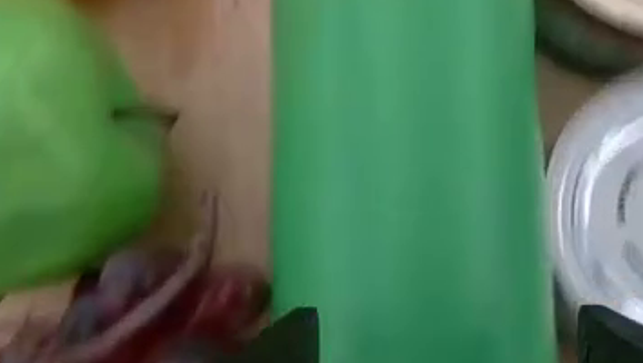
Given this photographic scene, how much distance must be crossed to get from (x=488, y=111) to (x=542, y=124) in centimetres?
7.6

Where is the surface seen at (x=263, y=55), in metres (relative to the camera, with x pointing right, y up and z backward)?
(-0.019, 0.043, -0.210)

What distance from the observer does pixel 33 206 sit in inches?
5.42

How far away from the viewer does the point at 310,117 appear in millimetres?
134

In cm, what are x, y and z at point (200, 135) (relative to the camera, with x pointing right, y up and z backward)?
(-4.0, 1.5, -20.5)

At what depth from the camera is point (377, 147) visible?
0.410ft

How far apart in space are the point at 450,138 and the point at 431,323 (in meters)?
0.039

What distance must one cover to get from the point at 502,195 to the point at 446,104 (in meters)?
0.023

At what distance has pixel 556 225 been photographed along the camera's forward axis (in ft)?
0.497

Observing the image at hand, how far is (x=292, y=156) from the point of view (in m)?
0.136

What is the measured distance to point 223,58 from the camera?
21.2cm

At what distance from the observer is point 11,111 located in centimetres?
13.4

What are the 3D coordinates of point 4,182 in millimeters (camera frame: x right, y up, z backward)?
(-68, -1, -135)

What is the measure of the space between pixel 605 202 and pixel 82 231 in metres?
0.135

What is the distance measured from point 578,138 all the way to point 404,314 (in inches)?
3.16

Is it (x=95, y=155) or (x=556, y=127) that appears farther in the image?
(x=556, y=127)

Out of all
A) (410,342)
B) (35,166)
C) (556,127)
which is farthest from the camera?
(556,127)

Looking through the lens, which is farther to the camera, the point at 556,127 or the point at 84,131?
the point at 556,127

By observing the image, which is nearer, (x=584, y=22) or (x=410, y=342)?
(x=410, y=342)

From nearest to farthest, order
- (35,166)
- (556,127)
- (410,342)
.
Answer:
(410,342), (35,166), (556,127)

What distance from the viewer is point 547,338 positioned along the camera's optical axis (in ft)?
0.416

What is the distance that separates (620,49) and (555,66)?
0.030 metres

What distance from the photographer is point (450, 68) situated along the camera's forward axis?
0.127m
